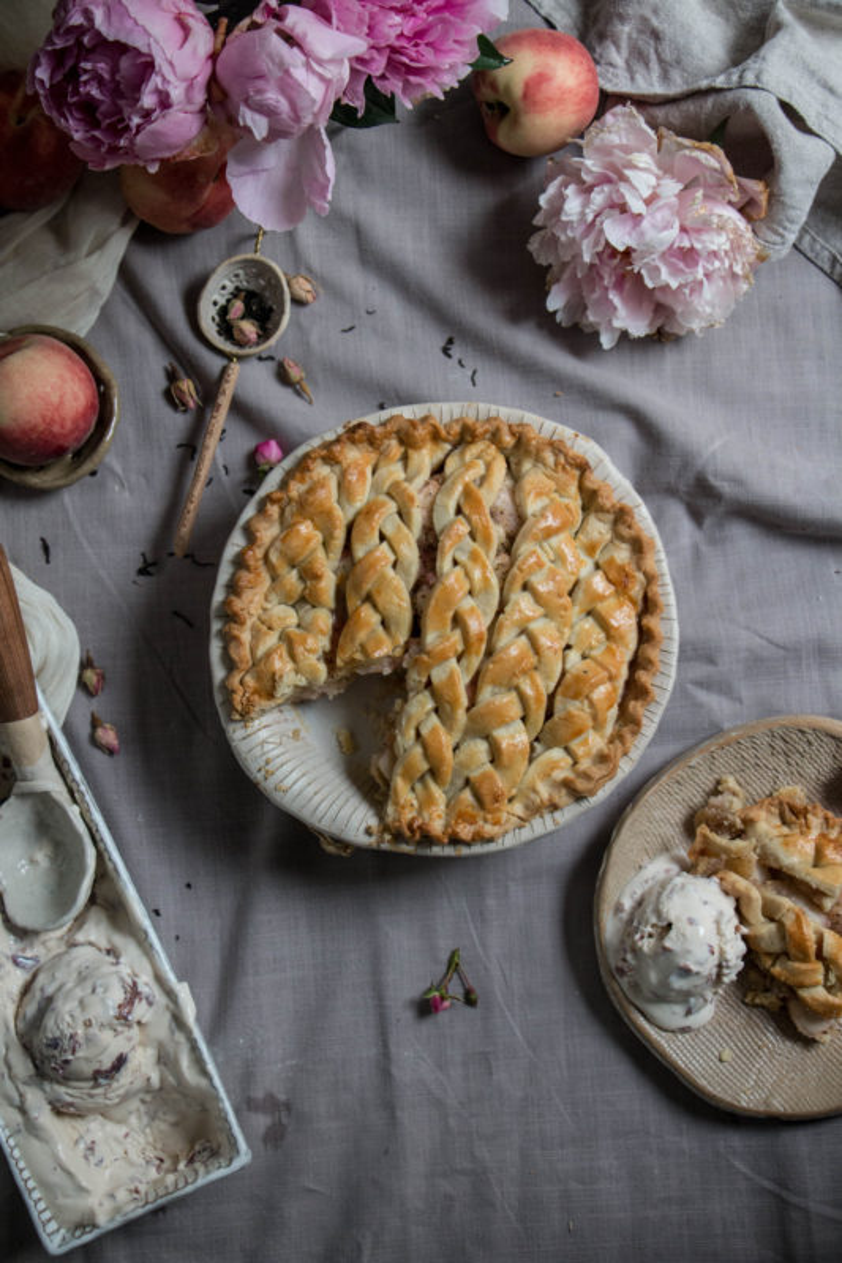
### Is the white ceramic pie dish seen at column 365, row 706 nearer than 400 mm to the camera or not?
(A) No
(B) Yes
A

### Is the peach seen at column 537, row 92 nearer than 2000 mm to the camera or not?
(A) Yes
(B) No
A

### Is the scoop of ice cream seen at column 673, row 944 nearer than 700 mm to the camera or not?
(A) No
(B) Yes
A

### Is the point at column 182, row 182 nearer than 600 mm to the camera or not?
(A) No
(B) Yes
A

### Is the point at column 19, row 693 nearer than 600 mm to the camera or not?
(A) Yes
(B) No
B

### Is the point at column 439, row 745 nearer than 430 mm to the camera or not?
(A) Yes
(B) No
B

